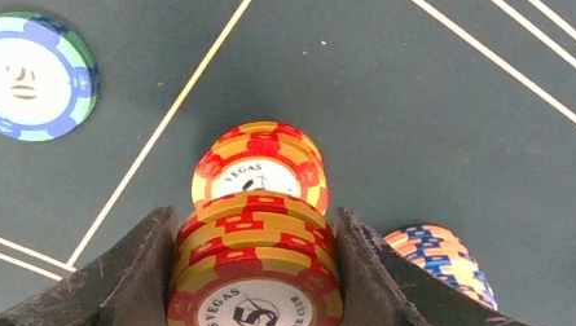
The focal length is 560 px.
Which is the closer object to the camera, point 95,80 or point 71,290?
point 71,290

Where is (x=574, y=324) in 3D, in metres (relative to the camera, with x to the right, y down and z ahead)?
(0.125, 0.071, 0.253)

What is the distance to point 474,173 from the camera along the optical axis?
0.20 metres

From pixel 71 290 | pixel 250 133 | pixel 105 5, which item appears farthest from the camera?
pixel 250 133

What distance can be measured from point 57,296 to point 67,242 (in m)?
0.12

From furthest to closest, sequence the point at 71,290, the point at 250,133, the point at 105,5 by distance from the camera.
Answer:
the point at 250,133
the point at 105,5
the point at 71,290

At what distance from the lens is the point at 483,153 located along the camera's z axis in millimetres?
195

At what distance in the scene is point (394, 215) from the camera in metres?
0.21

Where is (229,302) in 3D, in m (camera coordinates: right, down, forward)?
(-0.013, 0.030, 0.122)

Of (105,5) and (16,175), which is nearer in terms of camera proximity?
(105,5)

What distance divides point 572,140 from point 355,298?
0.12m

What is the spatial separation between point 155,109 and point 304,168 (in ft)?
0.17

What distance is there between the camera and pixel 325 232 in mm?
131

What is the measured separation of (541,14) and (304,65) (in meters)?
0.07

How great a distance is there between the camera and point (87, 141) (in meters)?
0.18

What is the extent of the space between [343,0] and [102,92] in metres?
0.08

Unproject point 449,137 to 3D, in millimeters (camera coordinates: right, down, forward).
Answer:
(54, -8, 190)

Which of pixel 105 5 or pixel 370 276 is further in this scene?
pixel 105 5

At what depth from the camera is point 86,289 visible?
89 mm

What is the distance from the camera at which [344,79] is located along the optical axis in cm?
17.4

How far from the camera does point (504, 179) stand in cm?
20.2

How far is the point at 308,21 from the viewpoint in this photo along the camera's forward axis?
0.16m

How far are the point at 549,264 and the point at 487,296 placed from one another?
49 millimetres
